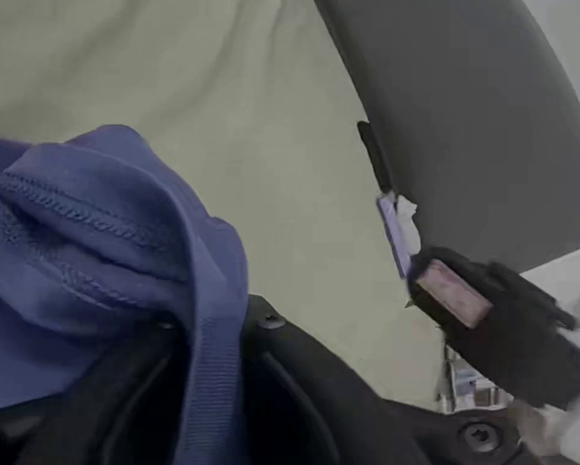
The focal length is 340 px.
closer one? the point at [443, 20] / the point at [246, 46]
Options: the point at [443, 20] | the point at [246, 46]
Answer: the point at [246, 46]
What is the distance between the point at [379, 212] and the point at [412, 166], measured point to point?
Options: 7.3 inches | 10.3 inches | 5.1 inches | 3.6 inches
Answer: 7.3 inches
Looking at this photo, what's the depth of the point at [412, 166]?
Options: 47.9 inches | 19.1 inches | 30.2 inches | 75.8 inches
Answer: 30.2 inches
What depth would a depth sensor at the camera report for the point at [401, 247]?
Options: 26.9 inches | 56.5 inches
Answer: 26.9 inches
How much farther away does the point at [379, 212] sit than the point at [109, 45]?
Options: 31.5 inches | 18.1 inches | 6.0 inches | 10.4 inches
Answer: 18.1 inches
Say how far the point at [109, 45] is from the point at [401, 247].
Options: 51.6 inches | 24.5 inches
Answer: 24.5 inches
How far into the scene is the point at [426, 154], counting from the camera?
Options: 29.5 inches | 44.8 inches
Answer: 29.5 inches
